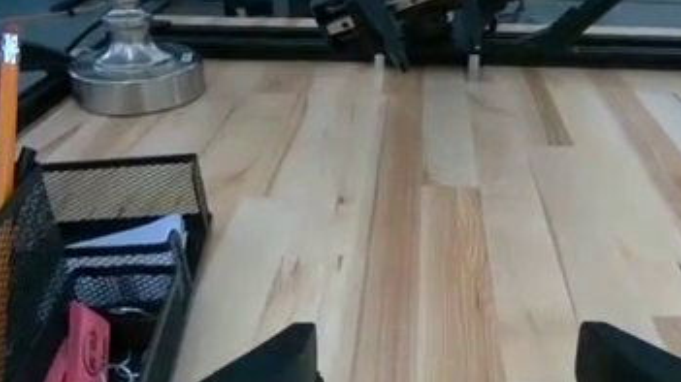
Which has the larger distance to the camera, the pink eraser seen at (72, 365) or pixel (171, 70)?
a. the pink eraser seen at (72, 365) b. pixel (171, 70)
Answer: b.
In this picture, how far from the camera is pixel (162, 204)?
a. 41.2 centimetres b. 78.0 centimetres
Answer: a.
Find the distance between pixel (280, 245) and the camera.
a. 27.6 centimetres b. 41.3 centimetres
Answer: b.
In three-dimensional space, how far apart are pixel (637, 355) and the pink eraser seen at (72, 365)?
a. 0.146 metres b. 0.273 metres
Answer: b.
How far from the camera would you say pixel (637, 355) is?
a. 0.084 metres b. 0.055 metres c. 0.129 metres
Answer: a.
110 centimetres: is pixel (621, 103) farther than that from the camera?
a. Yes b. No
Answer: b.
